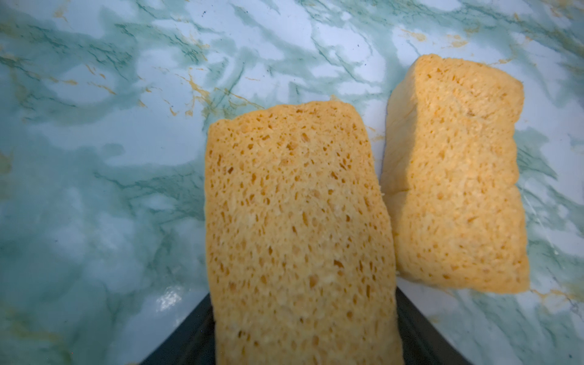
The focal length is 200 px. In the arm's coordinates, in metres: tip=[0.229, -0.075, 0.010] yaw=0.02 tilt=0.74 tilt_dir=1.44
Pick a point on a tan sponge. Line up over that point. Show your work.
Tan sponge: at (297, 227)
Going straight down, the gripper lands at: (300, 282)
Offset right in the image: about -0.006 m
Offset up in the image: about 0.025 m
Image right, in the arm's axes = (cos(yaw), sin(yaw)) = (cos(0.02), sin(0.02)) = (1.000, 0.020)
Image up, in the arm's axes = (-sin(yaw), cos(yaw)) = (-0.020, 1.000)
Move = offset right * image right + offset up * image up = -0.006 * (1.000, 0.020) + 0.025 * (-0.020, 1.000) = (-0.007, 0.025) m
Target = tip + move = (0.229, -0.075) + (-0.007, 0.025) = (0.222, -0.050) m
Distance to move = sqrt((-0.007)^2 + 0.025^2) = 0.026 m
Lined up before moving (within 0.02 m)? 0.026 >= 0.02, so no
